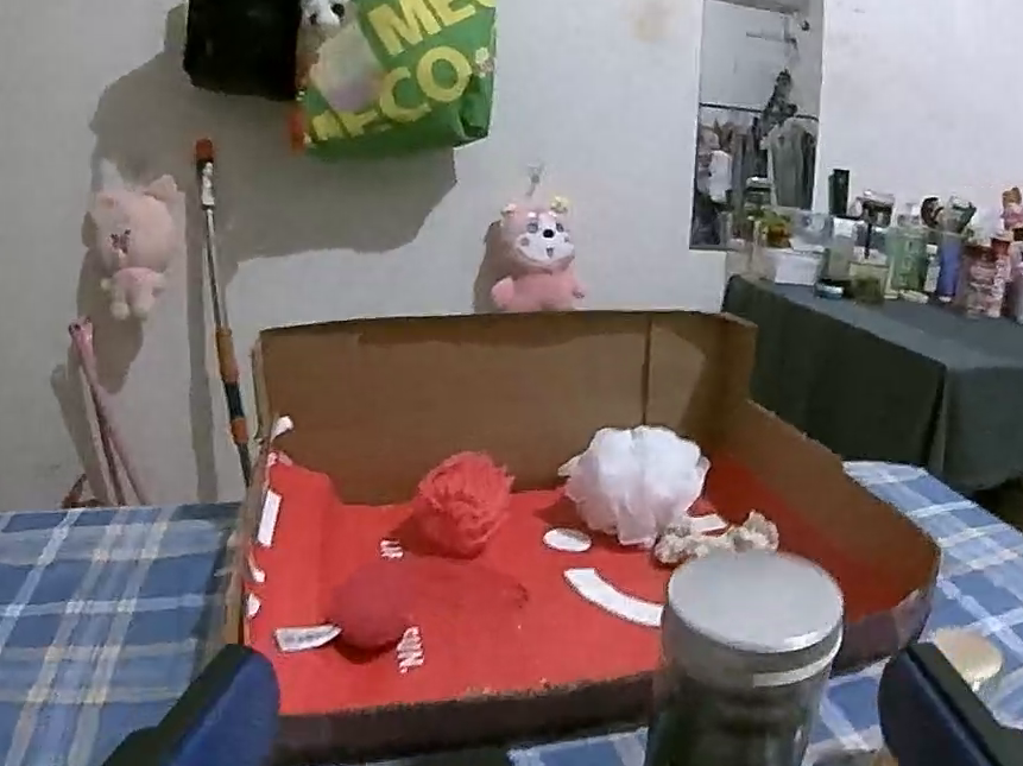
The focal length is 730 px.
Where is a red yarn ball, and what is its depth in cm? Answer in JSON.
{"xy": [462, 504], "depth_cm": 45.0}
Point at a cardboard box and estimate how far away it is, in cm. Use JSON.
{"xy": [504, 379], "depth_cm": 52.3}
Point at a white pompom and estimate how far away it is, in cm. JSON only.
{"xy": [633, 468], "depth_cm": 48.2}
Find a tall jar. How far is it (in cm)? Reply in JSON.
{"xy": [740, 723], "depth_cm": 20.8}
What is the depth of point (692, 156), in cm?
139.4
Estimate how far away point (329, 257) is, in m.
1.282
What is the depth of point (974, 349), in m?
1.025
